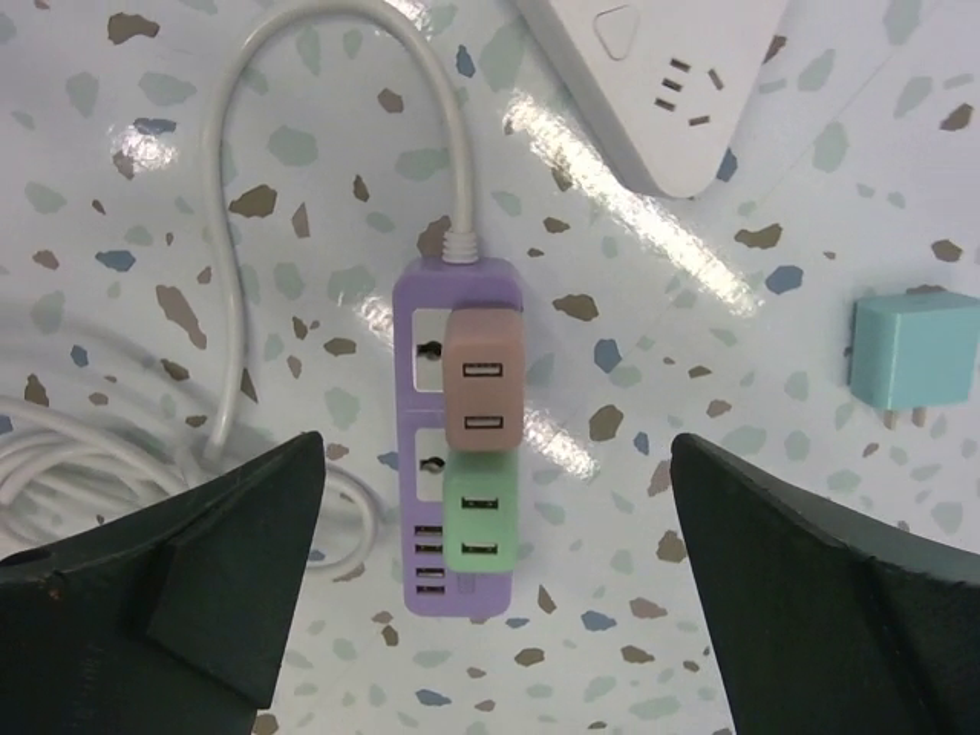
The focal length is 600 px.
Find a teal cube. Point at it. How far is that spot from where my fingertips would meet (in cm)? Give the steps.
Where the fingertips would meet: at (496, 449), depth ~ 14.9 cm
Teal cube: at (917, 349), depth ~ 23.8 cm
Forward = object depth - fingertip depth = 23.8 - 14.9 = 8.9 cm
Right of the fingertips ~ 16.8 cm
Down from the fingertips ~ -2.9 cm
Total distance = sqrt(forward**2 + right**2 + down**2) = sqrt(8.9**2 + 16.8**2 + (-2.9)**2) = 19.2 cm
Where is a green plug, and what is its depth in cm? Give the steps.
Pixel: (487, 522)
Edges: (480, 454), (480, 573)
Apparent size = 573 - 454 = 119 px
Physical size ~ 4.3 cm
Depth = focal length * physical size / apparent size = 600 * 4.3 / 119 = 21.7 cm
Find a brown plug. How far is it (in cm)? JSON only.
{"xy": [483, 380], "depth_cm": 19.0}
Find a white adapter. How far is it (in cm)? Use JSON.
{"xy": [659, 77], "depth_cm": 19.7}
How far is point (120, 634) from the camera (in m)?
0.07
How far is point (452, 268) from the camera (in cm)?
22.9
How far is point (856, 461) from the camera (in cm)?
28.5
